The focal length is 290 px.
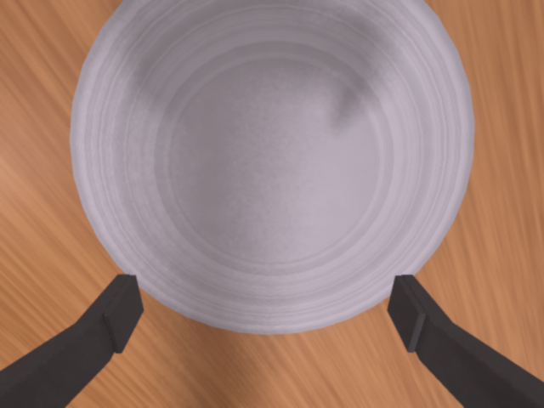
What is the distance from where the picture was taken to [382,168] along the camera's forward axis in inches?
7.97

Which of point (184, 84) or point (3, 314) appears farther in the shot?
point (3, 314)

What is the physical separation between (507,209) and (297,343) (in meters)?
0.206

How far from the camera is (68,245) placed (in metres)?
0.220

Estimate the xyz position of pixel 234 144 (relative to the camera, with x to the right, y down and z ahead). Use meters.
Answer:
(-0.025, -0.040, 0.193)

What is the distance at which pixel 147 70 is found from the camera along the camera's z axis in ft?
0.545

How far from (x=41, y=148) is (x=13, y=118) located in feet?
0.074

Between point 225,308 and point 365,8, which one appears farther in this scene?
point 225,308

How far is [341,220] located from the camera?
0.217 m

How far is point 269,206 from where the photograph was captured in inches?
8.28

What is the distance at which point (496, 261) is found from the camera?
241 mm

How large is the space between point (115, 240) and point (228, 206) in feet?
0.259

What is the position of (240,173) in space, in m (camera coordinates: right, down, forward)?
(-0.022, -0.021, 0.201)

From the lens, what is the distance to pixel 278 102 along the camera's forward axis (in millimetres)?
185

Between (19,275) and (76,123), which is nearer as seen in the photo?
(76,123)

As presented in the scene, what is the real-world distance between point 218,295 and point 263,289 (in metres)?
0.035

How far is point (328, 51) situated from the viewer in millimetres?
172
